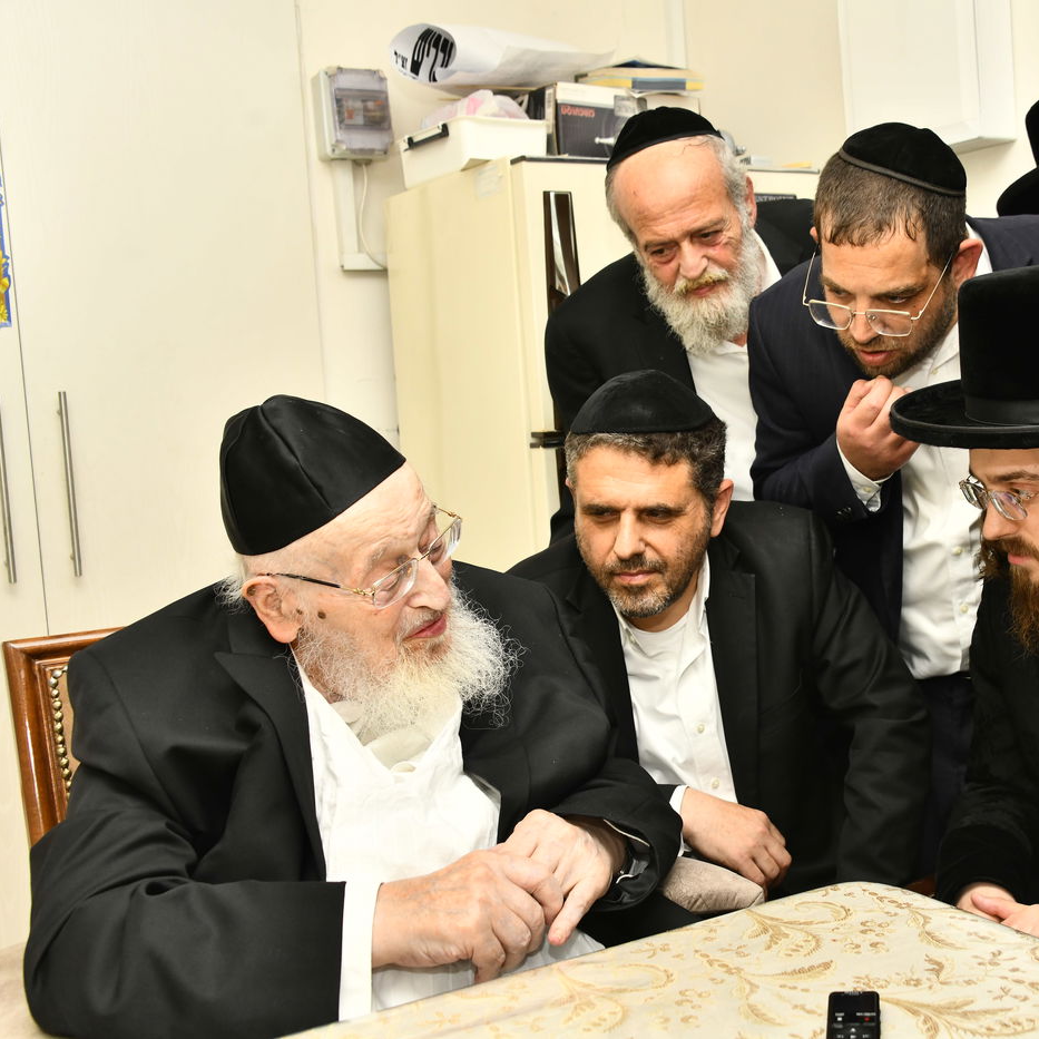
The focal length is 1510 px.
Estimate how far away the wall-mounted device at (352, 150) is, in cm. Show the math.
Edges: (350, 67), (361, 271)
Actual size ≈ 39.5 cm
Size in the image = √((361 − 350)² + (271 − 67)²) = 204 px
Distance from the camera = focal length × actual size / size in the image = 1510 × 39.5 / 204 = 292.4 cm
